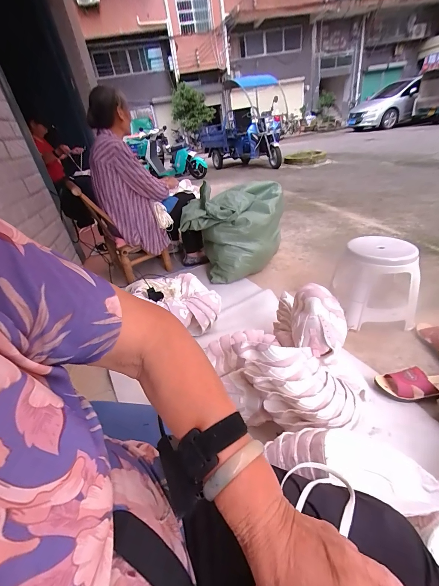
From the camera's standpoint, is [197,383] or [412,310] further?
[412,310]

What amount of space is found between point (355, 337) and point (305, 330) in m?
0.399

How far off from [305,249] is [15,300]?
1895 millimetres

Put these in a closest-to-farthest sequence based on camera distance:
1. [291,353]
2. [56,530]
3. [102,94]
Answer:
[56,530] → [291,353] → [102,94]

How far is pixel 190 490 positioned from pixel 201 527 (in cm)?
7.3

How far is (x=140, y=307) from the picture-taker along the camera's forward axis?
10.81 inches

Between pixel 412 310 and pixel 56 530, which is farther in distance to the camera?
pixel 412 310

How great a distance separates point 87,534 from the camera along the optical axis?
0.529 feet

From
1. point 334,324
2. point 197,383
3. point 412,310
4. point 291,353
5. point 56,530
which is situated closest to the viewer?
point 56,530

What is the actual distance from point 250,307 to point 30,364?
3.685 ft

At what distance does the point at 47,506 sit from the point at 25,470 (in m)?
0.024

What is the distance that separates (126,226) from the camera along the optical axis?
1.419m

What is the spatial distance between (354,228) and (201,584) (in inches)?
91.45

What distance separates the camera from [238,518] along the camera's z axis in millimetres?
216

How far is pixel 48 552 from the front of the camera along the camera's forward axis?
0.141m

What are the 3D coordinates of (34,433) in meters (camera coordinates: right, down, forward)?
(-0.108, 0.081, 0.155)

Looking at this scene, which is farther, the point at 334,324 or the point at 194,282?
the point at 194,282

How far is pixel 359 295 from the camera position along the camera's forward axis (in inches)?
40.77

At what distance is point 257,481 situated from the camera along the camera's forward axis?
0.226 metres

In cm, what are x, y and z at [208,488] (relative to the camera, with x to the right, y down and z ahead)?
(-1.0, 16.5, 22.6)

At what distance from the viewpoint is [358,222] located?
2.220 meters

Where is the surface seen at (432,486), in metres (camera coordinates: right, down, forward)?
(0.352, 0.320, 0.442)

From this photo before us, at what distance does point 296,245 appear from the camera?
6.400ft
